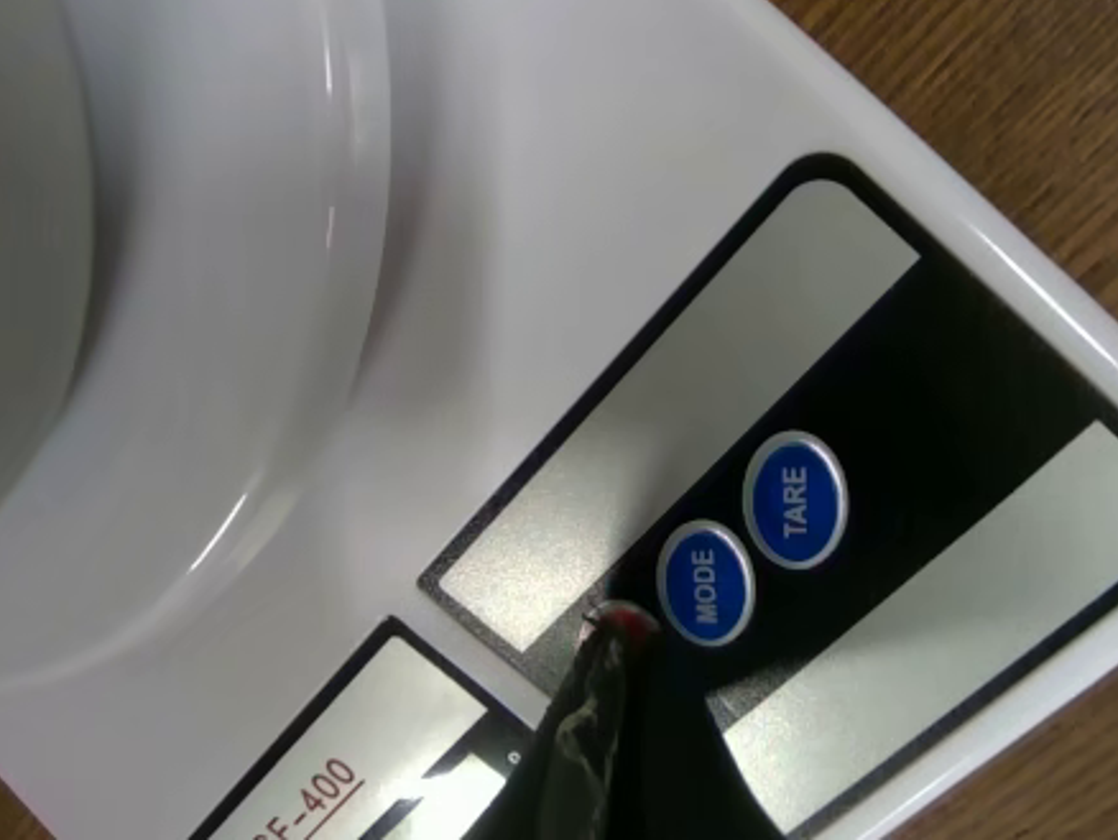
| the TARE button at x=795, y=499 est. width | 1.1 cm |
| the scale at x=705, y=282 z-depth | 8.4 cm |
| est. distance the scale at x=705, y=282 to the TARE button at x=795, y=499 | 2.5 cm |
